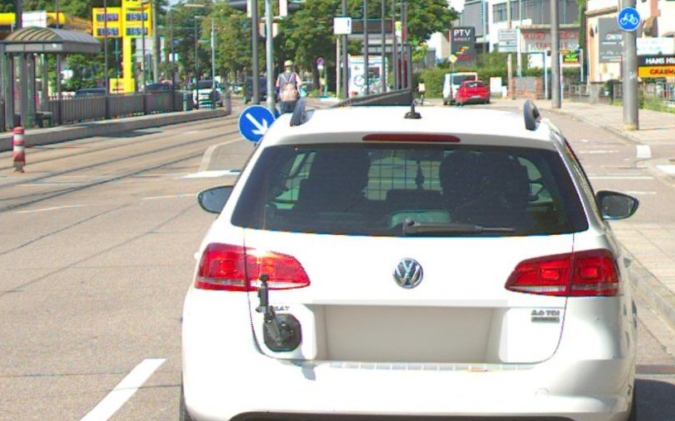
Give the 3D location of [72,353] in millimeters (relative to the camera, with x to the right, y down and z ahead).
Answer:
(-1522, 816, 16487)

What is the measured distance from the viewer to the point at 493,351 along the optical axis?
391 inches

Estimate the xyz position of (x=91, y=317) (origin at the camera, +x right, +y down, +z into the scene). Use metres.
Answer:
(-1.63, 0.71, 19.04)

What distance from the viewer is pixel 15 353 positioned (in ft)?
54.4

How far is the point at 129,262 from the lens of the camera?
24.7 meters

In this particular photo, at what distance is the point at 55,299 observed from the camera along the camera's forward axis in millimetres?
20671

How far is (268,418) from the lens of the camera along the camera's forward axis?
9.81 m

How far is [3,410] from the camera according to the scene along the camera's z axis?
13617 millimetres

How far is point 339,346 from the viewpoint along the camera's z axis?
32.3 feet

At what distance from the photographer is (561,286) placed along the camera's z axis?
9755 millimetres

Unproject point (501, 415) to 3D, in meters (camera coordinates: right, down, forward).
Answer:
(0.56, 0.70, 9.72)

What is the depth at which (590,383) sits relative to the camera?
9.82 metres
